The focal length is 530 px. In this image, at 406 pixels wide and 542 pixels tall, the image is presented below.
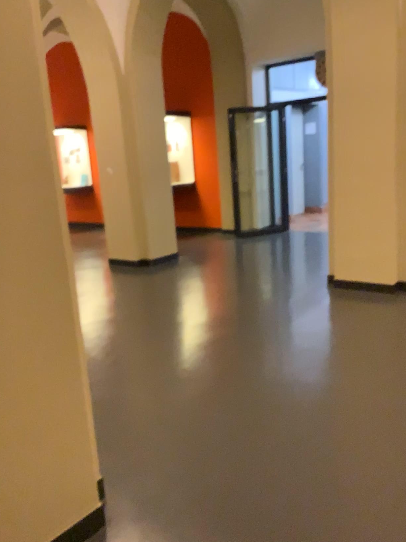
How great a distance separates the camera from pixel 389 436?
8.42ft

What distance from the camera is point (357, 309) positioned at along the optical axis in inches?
183

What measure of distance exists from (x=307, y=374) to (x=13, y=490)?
2.08 meters

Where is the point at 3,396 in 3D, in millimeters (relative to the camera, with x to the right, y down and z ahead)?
(-632, 398, 1680)

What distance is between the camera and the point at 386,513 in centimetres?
204

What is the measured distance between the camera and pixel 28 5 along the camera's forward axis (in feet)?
5.63

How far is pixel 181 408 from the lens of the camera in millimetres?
3004

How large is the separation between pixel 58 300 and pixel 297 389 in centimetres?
181

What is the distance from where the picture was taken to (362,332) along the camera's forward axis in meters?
4.07

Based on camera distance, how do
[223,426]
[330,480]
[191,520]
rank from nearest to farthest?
[191,520]
[330,480]
[223,426]

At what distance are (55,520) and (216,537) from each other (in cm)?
59

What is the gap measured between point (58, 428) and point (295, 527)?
0.96 metres

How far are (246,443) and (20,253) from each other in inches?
59.2

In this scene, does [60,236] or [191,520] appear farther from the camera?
[191,520]

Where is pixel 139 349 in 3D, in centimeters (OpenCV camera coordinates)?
(-47, 59, 397)

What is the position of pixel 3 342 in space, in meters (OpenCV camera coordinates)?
(-0.63, 0.22, 1.67)

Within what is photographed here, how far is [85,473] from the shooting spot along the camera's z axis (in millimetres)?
1993

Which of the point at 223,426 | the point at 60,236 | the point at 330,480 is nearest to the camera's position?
the point at 60,236

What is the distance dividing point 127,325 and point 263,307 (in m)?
1.24

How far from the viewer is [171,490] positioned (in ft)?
7.43

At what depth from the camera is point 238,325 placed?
440 centimetres

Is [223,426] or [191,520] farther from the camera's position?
[223,426]
